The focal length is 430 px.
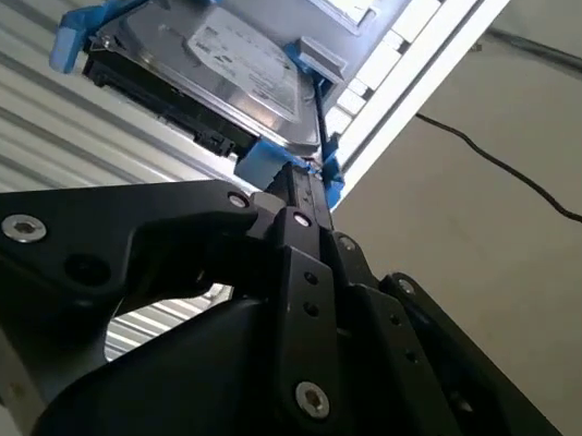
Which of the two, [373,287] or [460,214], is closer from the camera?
[373,287]

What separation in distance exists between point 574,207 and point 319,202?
4.936 feet

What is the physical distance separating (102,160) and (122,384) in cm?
32.0

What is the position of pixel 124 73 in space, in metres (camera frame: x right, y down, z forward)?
(-0.060, -0.052, 0.154)

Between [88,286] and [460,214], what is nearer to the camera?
[88,286]

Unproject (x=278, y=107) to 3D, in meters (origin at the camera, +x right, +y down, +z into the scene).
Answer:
(-0.006, -0.050, 0.194)

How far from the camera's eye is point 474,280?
5.045ft

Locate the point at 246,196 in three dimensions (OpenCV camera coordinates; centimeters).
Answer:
(-1.2, -0.6, 11.7)

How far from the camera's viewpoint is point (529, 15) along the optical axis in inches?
39.83

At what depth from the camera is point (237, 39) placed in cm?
23.1

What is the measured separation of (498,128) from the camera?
1.181 meters

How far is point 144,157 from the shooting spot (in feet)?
1.134

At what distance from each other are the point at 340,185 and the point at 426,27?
0.177 meters

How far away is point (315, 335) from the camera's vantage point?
3.11 inches

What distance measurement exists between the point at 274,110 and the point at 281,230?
91mm

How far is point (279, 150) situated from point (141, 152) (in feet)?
0.687

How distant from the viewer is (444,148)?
1211 millimetres

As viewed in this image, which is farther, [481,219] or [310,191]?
[481,219]

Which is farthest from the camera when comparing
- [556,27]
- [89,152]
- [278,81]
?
[556,27]

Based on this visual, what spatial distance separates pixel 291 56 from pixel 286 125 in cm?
11.5

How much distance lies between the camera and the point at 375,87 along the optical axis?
318 millimetres

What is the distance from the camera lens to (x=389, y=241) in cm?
139.4

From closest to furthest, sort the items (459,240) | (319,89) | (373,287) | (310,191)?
(373,287), (310,191), (319,89), (459,240)
